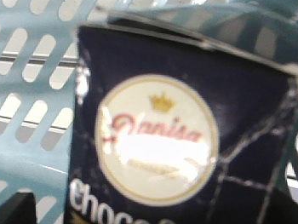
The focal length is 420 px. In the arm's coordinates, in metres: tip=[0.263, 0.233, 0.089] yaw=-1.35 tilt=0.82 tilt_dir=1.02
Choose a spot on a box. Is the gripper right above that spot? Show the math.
Box: pixel (168, 181)
Where the gripper would land: (142, 221)
Gap right in the picture ~ 0.029 m
Gap up in the picture ~ 0.011 m
Picture right, in the arm's axes = (cos(yaw), sin(yaw)) = (cos(-1.35), sin(-1.35)) = (0.219, -0.976)
Picture up, in the arm's axes = (-sin(yaw), cos(yaw)) = (0.976, 0.219)
Move = gap right * picture right + gap up * picture up = 0.029 * (0.219, -0.976) + 0.011 * (0.976, 0.219) = (0.017, -0.026) m
New position = tip + move = (0.263, 0.233) + (0.017, -0.026) = (0.280, 0.207) m
Length of the move = sqrt(0.017**2 + (-0.026)**2) = 0.031 m
Lined up (within 0.02 m)? 0.031 >= 0.02, so no
